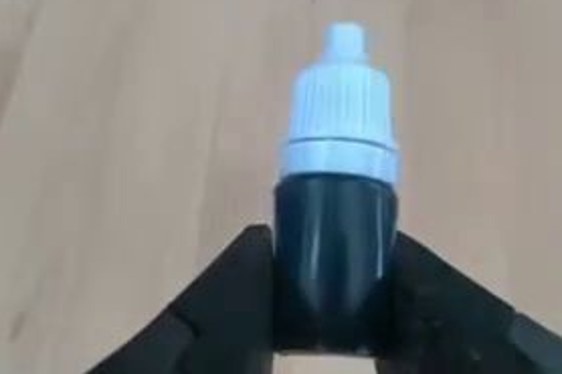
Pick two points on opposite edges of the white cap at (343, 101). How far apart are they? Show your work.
Real span ≈ 1.5 cm
Opposite edges: (293, 98), (388, 105)
Apparent span = √((388 - 293)² + (105 - 98)²) = 95 px
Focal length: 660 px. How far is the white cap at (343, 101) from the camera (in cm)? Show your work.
Distance = focal length · real span / apparent span = 660 · 1.5 / 95 = 10.4 cm
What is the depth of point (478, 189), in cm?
31.4
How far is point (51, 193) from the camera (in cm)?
27.6
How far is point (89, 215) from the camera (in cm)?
27.4
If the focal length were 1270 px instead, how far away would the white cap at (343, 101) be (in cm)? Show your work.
Distance = focal length · real span / apparent span = 1270 · 1.5 / 95 = 20.1 cm
